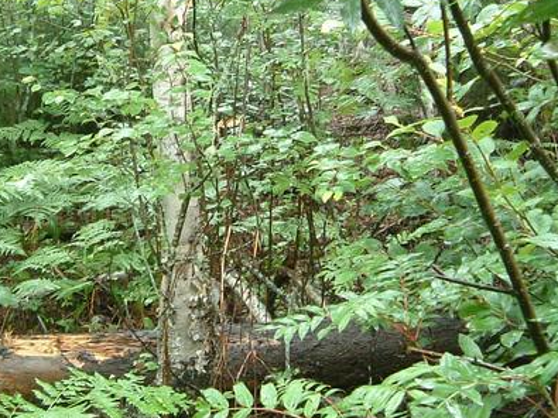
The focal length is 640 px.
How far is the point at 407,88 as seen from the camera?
4.62 metres

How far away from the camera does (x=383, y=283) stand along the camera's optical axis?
2180mm

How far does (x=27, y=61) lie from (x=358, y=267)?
5.83m

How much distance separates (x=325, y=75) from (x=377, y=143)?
1252mm

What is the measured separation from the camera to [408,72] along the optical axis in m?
3.96

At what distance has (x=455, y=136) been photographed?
1339mm

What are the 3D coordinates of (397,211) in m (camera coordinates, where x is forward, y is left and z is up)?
(2.90, -0.52, -0.01)

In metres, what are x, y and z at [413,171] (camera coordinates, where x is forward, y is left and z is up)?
(2.11, -0.43, 0.12)

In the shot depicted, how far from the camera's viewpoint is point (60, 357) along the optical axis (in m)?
3.85

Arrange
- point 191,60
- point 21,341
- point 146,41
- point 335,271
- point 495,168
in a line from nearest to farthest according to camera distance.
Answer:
point 495,168 < point 335,271 < point 191,60 < point 21,341 < point 146,41

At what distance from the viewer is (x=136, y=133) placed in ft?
9.11

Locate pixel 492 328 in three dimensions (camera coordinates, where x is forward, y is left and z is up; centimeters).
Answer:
(174, -55, -31)

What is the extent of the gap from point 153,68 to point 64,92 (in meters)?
0.64

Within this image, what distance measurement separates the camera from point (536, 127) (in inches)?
130

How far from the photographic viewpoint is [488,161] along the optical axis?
1.68 metres

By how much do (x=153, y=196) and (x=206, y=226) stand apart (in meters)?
0.48

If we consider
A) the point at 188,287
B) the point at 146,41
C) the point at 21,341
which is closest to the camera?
the point at 188,287

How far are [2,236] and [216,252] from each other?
7.41ft

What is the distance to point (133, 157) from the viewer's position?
10.6 ft

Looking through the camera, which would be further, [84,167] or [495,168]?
[84,167]

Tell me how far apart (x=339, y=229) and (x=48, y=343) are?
6.61ft

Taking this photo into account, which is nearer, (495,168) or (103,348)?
(495,168)

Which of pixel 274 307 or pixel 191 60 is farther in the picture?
pixel 274 307
